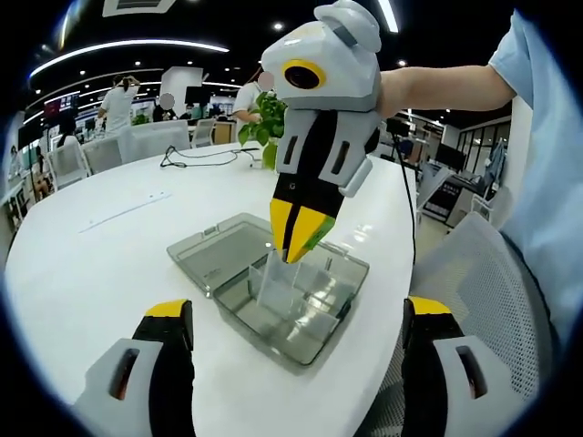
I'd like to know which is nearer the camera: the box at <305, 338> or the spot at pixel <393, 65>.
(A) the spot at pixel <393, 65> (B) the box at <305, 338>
B

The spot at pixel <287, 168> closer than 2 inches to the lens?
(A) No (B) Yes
A

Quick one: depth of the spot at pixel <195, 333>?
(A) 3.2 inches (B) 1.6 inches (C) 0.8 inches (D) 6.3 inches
D

